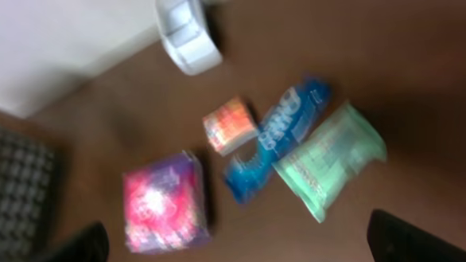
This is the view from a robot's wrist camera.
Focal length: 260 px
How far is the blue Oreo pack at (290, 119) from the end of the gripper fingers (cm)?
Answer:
27.1 cm.
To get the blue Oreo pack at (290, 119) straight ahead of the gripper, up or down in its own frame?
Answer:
Down.
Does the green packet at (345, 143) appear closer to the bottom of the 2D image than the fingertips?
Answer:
No.
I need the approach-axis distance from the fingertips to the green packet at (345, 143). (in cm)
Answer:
19.9 cm.
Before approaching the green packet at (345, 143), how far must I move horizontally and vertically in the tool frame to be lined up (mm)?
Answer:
131 mm right, 54 mm down.
